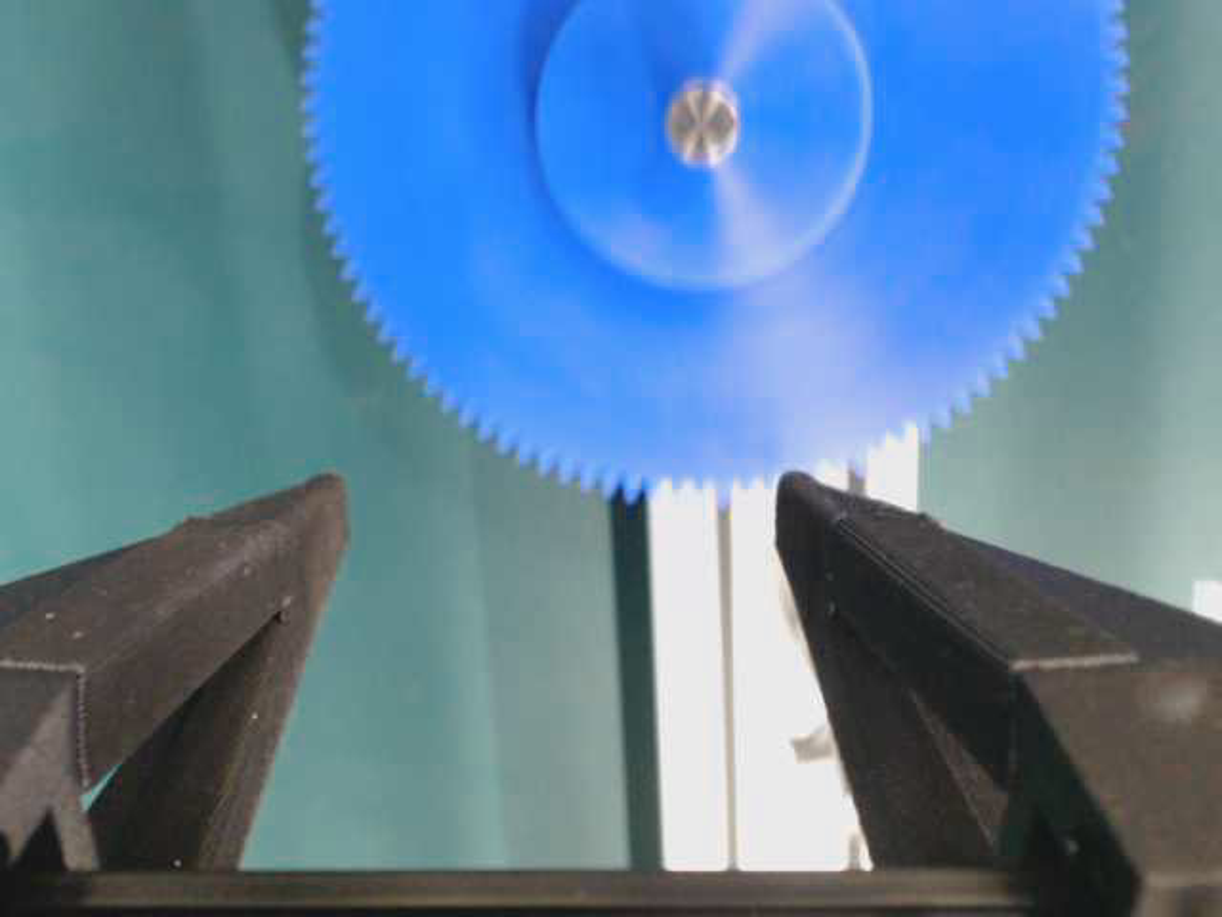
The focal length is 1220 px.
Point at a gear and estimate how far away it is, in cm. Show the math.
Position in the image: (701, 239)
Edges: (335, 246), (1087, 246)
Apparent size = 1087 - 335 = 752 px
True size ≈ 14.8 cm
Depth = focal length * true size / apparent size = 1220 * 14.8 / 752 = 24.0 cm
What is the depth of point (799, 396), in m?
0.246
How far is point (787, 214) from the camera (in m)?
0.228
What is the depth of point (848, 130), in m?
0.222
